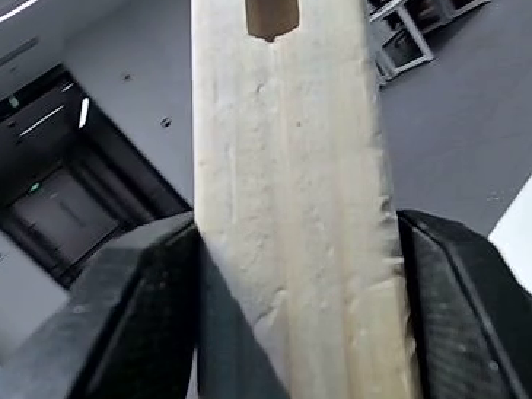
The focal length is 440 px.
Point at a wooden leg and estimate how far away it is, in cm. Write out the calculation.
Location: (286, 139)
Edge pixels: (195, 198), (390, 195)
Apparent size = √((390 − 195)² + (198 − 195)²) = 195 px
True size ≈ 3.8 cm
Depth = focal length × true size ÷ apparent size = 440 × 3.8 ÷ 195 = 8.6 cm
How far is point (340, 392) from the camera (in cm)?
7.4
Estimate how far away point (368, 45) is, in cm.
9.2
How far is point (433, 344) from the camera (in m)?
0.073
